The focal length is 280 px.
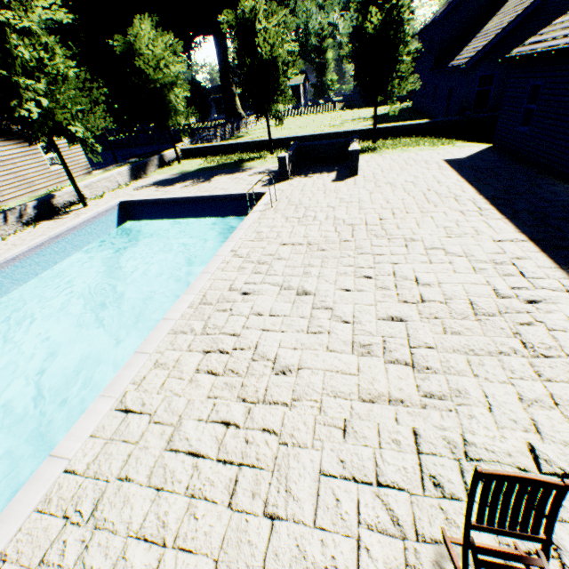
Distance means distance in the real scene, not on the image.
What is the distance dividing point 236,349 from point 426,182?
31.6 feet

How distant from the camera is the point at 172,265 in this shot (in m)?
12.9

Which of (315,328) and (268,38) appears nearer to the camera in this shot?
(315,328)

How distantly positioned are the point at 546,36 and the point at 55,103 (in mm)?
18598

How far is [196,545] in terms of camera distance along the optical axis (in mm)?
2633

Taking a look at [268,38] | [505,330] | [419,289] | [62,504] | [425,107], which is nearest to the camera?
[62,504]

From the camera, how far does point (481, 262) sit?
581 cm

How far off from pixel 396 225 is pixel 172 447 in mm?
7156

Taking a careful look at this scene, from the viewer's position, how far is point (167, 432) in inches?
141

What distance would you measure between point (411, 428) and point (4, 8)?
52.6ft

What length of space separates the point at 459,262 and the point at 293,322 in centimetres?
375

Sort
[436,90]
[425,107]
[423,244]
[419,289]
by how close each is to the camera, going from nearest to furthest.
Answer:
[419,289], [423,244], [436,90], [425,107]

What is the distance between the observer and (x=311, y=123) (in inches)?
1330

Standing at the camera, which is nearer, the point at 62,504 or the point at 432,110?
the point at 62,504

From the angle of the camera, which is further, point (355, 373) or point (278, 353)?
point (278, 353)

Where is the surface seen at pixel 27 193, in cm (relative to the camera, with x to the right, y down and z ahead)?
(-1566, -555, 1731)

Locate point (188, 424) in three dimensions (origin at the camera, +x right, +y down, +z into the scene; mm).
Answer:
(-1224, 1794, 3645)

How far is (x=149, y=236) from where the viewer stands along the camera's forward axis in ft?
47.8

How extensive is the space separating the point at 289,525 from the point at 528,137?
581 inches

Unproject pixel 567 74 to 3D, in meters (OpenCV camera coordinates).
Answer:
(8.90, -6.61, 8.95)

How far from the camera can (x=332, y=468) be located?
3020mm

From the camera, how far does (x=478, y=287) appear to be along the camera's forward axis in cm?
518

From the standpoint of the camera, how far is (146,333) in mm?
8461
